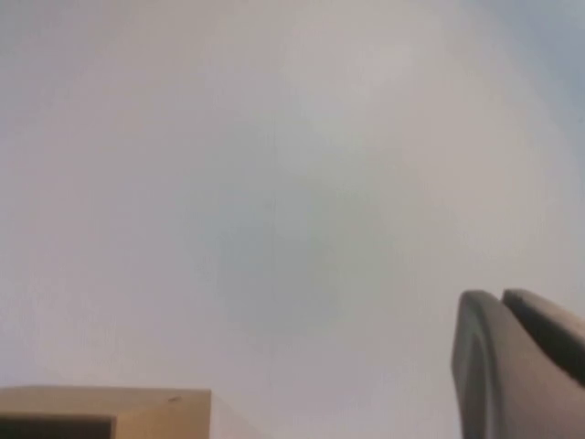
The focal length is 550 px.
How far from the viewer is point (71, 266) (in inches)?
31.34

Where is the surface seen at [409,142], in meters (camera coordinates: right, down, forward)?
(0.191, -0.129, 0.853)

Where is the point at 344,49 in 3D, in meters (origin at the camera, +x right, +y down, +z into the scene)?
(0.092, -0.276, 0.871)

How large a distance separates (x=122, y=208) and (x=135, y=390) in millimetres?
261

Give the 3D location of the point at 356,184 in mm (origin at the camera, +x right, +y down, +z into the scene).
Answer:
(107, -63, 838)

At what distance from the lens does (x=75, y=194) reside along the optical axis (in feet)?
2.661

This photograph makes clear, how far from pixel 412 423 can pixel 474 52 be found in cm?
57.5

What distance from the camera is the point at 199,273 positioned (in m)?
0.804

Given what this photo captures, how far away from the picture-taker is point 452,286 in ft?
2.695

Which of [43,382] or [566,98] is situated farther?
[566,98]

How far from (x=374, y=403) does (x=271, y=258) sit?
0.253m

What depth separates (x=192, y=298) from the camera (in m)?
0.799

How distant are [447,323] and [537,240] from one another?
0.188 metres

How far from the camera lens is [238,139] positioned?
83.7 cm

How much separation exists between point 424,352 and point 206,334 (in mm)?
316

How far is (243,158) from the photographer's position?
833 millimetres

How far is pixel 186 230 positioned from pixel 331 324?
252 millimetres

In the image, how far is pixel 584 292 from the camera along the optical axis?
0.827 metres

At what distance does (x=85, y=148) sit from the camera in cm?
82.2
